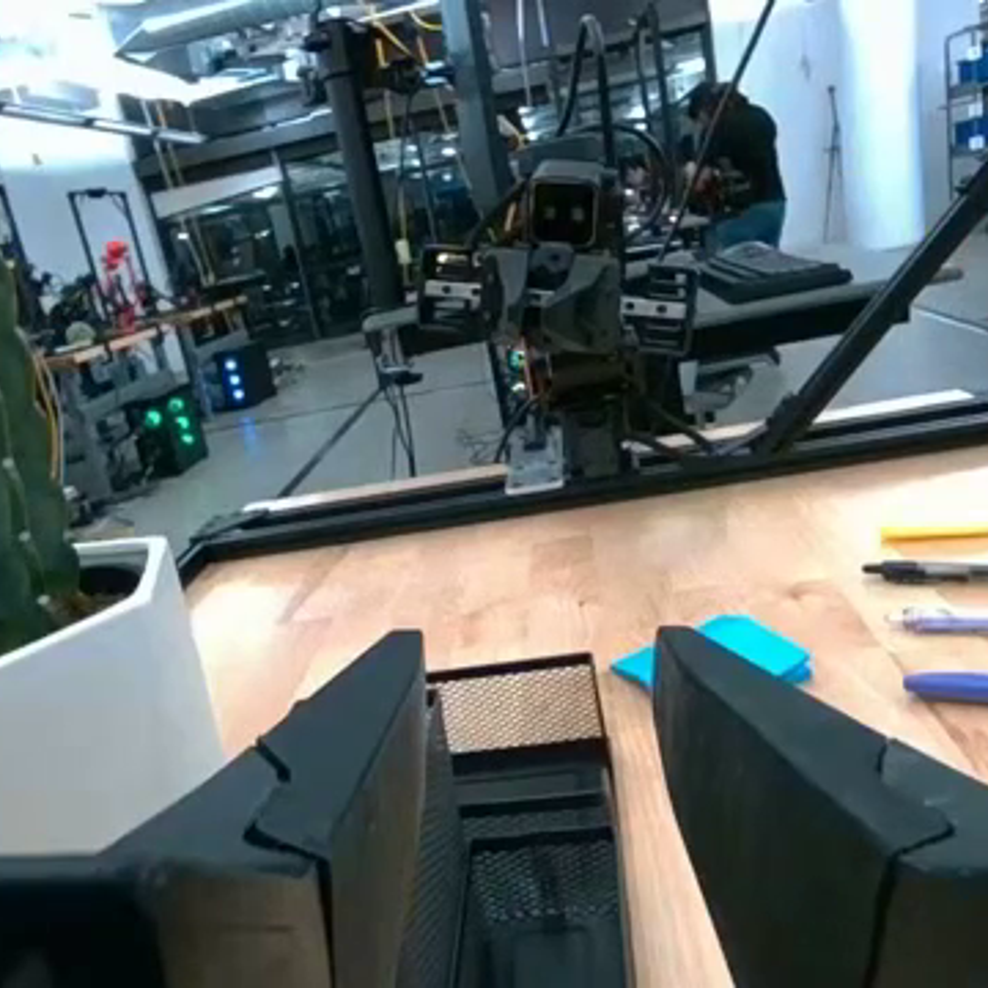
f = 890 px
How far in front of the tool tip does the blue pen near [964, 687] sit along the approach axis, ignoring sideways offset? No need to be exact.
25 centimetres
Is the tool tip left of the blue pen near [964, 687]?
Yes
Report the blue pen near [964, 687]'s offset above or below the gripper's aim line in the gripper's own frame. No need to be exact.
Down by 16 centimetres
